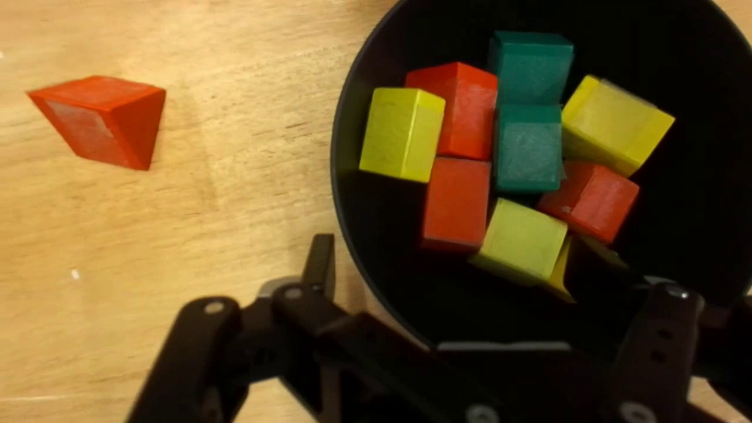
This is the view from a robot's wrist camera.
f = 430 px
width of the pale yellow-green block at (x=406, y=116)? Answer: The pale yellow-green block at (x=406, y=116) measures 3.2 centimeters across.
